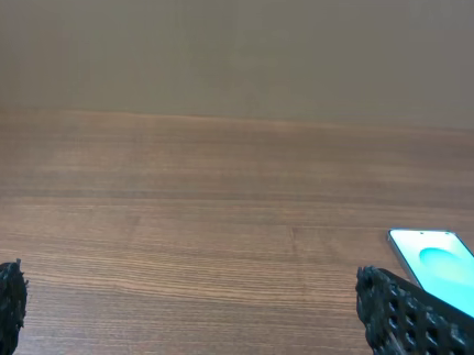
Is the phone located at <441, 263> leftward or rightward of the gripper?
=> Right, that's it.
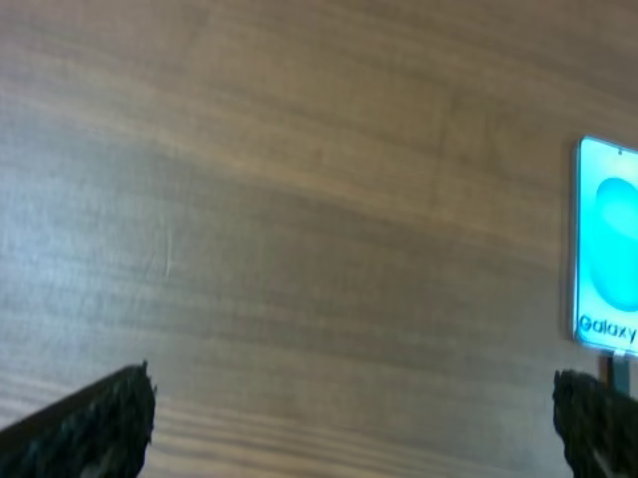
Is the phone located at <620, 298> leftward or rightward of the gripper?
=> Right, that's it.
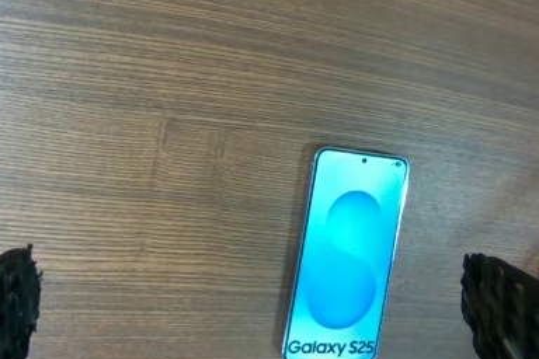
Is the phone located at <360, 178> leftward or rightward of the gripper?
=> Right, that's it.
